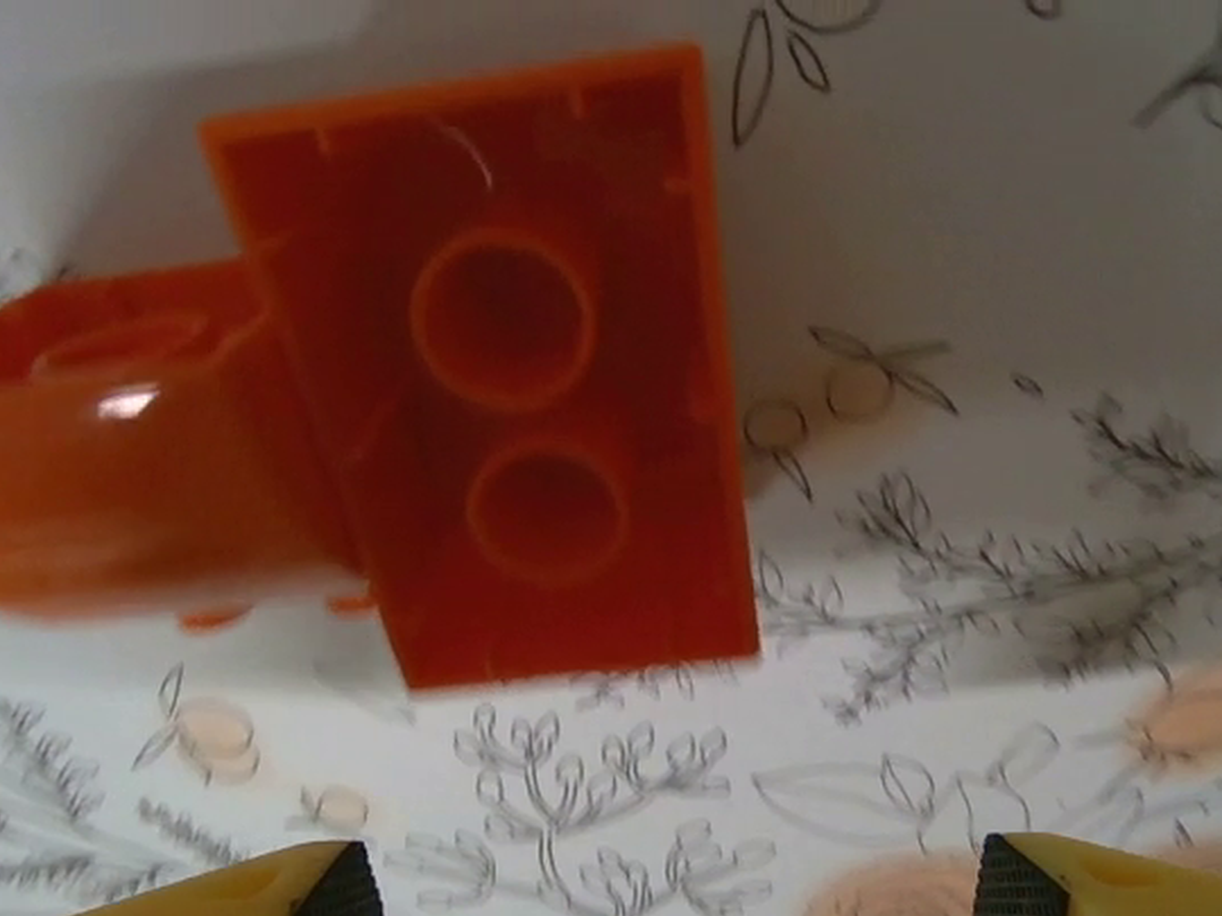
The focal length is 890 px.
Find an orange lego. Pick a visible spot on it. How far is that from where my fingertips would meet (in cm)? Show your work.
Where the fingertips would meet: pixel (680, 878), depth: about 9.3 cm
Orange lego: pixel (530, 525), depth: about 7.4 cm
Forward = object depth - fingertip depth = 7.4 - 9.3 = -1.9 cm
Right of the fingertips: about -1.3 cm
Down from the fingertips: about -3.7 cm
Straight-line distance = sqrt(forward^2 + right^2 + down^2) = sqrt((-1.9)^2 + (-1.3)^2 + (-3.7)^2) = 4.4 cm
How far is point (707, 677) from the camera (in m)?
0.108
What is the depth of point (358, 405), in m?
0.068
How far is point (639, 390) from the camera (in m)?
0.083
